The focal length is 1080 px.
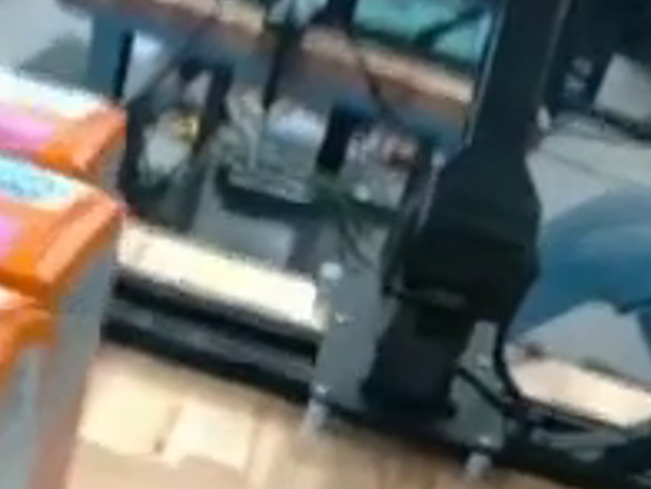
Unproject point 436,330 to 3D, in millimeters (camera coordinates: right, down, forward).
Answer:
(70, 55, 671)

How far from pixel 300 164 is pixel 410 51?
132.7cm

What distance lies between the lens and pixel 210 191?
2778 mm

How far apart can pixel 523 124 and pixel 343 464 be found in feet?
0.73

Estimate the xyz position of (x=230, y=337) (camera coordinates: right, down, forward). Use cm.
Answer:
(-6.2, 6.3, 72.3)

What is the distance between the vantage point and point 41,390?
0.18 metres

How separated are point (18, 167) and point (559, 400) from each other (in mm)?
627

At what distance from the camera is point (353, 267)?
32.97 inches

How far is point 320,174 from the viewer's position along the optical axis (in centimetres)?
301.6

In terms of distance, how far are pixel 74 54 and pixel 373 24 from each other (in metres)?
0.81

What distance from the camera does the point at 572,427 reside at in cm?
72.3

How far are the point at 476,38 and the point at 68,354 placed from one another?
5.708 ft

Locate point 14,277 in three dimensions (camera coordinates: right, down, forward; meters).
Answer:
(-0.048, 0.006, 0.171)

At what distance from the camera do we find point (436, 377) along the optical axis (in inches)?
26.63

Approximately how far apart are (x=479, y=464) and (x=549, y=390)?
5.42 inches

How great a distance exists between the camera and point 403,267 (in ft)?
2.14

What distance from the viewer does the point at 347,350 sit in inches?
28.13

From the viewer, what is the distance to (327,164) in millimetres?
3117
